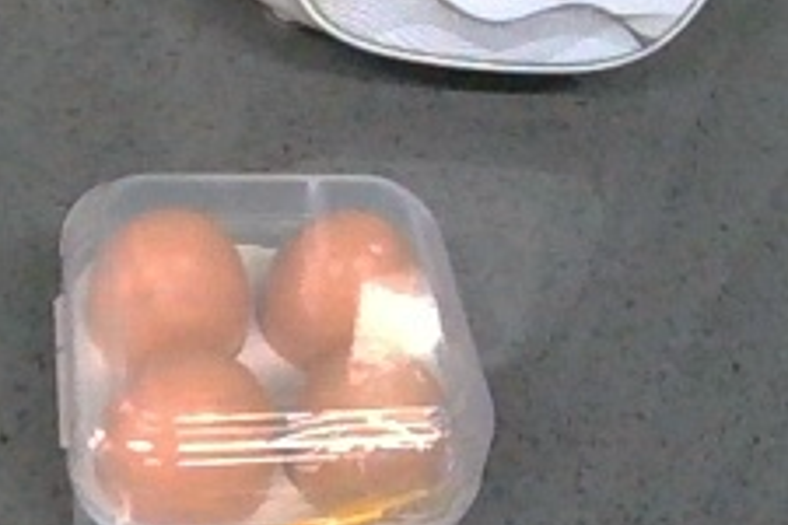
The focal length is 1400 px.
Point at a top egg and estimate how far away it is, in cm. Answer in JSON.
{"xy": [169, 292], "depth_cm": 34.1}
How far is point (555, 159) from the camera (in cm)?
50.0
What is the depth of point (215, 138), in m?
0.474
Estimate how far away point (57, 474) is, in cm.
36.8
